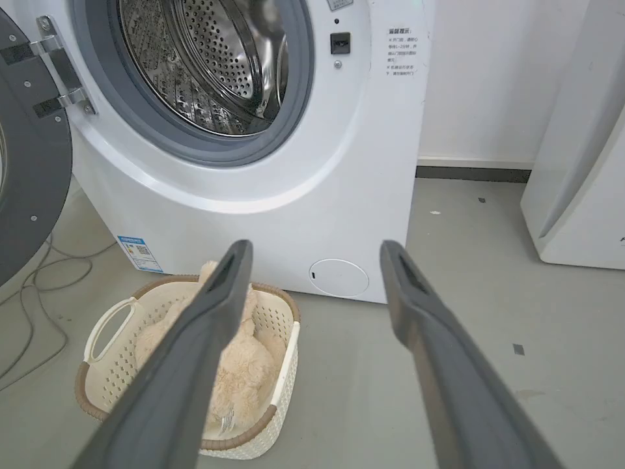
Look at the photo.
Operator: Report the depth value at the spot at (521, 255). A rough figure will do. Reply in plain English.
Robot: It's roughly 72 cm from the lens.
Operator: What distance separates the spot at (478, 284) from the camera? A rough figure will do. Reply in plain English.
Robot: Close to 67 cm.
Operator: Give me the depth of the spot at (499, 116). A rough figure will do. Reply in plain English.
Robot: About 81 cm from the camera.
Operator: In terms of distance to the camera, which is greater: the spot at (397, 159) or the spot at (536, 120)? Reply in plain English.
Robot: The more distant is the spot at (536, 120).
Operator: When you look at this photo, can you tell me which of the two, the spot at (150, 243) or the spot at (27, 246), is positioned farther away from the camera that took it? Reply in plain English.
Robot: It would be the spot at (150, 243).
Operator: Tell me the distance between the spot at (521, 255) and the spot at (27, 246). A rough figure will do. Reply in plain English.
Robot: Just about 94 cm.
